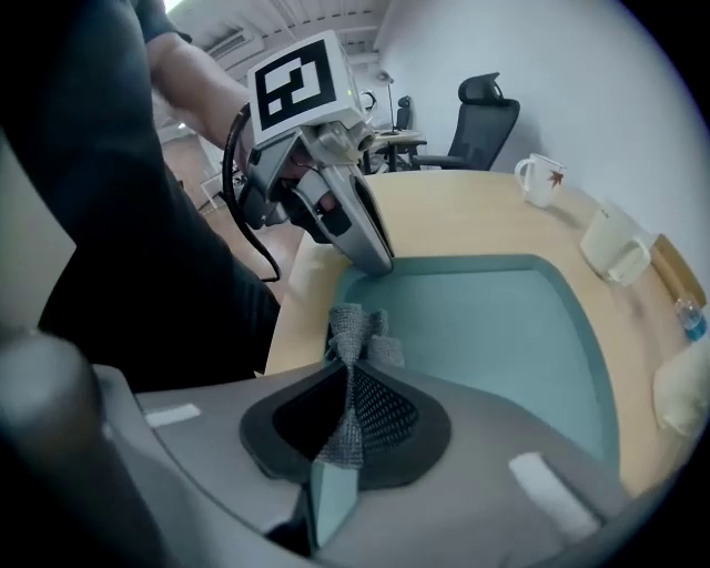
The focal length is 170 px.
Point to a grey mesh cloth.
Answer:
[358,332]

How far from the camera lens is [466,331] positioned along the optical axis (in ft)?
0.377

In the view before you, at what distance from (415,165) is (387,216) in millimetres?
516

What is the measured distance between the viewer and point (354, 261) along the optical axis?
136 millimetres

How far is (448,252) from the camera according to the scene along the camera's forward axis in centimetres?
17.3

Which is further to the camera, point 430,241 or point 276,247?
point 276,247

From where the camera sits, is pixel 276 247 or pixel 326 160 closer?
pixel 326 160

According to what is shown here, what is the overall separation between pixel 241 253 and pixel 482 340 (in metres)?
2.294

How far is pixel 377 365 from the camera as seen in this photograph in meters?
0.096

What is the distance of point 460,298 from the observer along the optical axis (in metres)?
0.133

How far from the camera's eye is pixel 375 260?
0.133 metres

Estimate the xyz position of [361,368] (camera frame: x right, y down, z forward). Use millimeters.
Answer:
(5, 55, 95)

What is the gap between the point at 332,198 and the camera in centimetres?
10.7

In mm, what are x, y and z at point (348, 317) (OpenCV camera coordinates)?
(-3, 29, 124)

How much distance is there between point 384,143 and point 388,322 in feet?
4.513

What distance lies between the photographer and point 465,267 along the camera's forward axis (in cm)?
15.2

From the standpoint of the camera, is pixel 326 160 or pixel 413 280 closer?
pixel 326 160

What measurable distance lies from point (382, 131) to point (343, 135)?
1.545 metres
